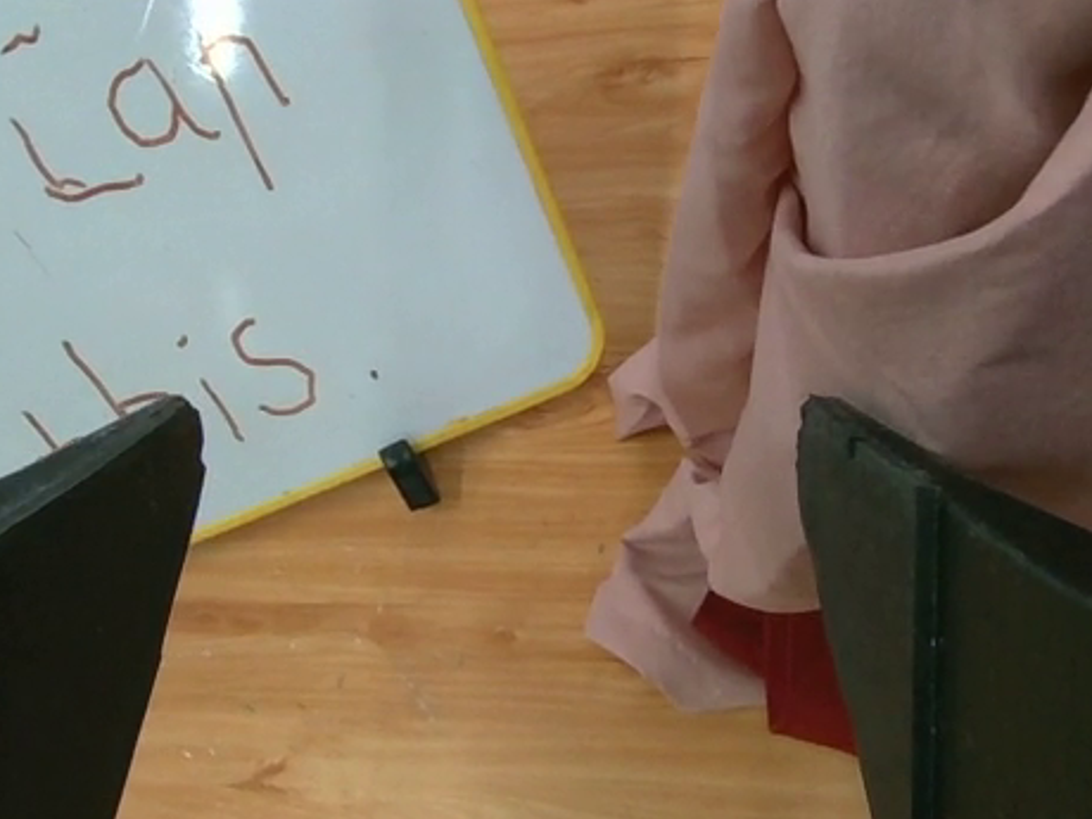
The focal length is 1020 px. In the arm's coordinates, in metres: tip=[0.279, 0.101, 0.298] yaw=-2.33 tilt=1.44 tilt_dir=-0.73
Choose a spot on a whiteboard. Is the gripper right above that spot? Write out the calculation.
Whiteboard: at (34, 136)
Going straight down, the gripper lands at: (692, 743)
Error right in the image ≈ -0.205 m
Error up in the image ≈ 0.184 m
Image right, in the arm's axes = (cos(yaw), sin(yaw)) = (cos(-2.33), sin(-2.33)) = (-0.688, -0.725)
Image up, in the arm's axes = (-sin(yaw), cos(yaw)) = (0.725, -0.688)
Move = error right · image right + error up · image up = -0.205 · (-0.688, -0.725) + 0.184 · (0.725, -0.688) = (0.274, 0.022) m
Target = tip + move = (0.279, 0.101) + (0.274, 0.022) = (0.553, 0.123) m
Distance to move = √(0.274² + 0.022²) = 0.275 m
Lined up (within 0.02 m)? 0.275 ≥ 0.02, so no
